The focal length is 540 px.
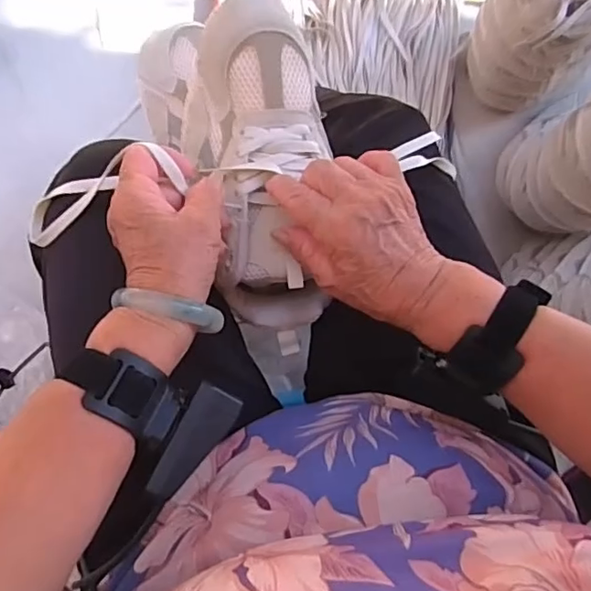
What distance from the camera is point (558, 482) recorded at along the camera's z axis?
1.270 ft

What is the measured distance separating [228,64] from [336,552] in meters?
0.308

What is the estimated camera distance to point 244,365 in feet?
1.454

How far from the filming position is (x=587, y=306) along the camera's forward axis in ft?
2.003

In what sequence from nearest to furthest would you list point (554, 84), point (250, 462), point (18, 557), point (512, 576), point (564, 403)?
1. point (512, 576)
2. point (18, 557)
3. point (564, 403)
4. point (250, 462)
5. point (554, 84)

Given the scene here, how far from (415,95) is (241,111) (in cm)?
48.1

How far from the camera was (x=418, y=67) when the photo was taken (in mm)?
785

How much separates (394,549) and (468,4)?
844mm

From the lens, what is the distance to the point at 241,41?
1.204 ft

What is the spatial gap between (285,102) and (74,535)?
294 mm

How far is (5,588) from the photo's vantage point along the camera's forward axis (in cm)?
23.6

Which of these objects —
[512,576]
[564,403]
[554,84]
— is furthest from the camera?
[554,84]

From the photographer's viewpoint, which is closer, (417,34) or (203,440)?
(203,440)

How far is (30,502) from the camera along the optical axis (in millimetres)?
252

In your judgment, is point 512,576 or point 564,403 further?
point 564,403

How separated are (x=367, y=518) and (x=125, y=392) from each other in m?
0.143

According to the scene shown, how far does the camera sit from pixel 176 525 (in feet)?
1.041

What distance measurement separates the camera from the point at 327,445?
0.326 meters

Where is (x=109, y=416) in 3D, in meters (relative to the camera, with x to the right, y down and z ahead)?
(-0.095, 0.063, 0.278)

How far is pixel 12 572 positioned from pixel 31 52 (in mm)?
731

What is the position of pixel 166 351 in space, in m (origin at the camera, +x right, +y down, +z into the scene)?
(-0.071, 0.032, 0.303)

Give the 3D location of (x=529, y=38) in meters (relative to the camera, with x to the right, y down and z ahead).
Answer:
(0.264, -0.286, 0.617)
